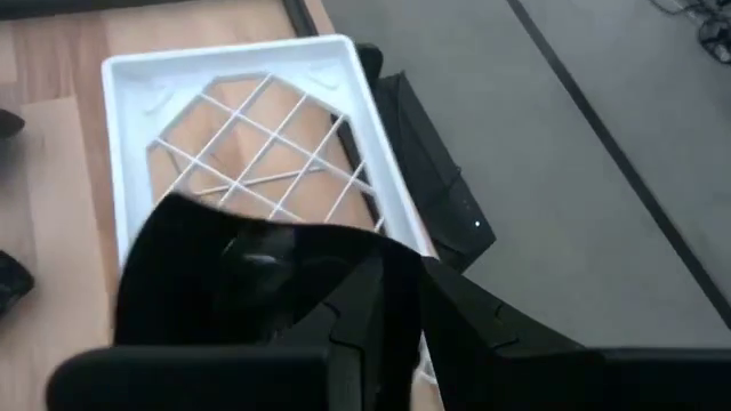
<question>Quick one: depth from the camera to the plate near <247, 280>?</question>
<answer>13.1 centimeters</answer>
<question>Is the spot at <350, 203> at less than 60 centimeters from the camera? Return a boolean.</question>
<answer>true</answer>
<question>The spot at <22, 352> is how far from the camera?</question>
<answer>26.0 centimeters</answer>
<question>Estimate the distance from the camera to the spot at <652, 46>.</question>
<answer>170.2 centimeters</answer>
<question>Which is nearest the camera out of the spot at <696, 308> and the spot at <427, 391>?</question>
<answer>the spot at <427, 391></answer>
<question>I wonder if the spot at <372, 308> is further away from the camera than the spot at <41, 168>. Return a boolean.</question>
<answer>false</answer>
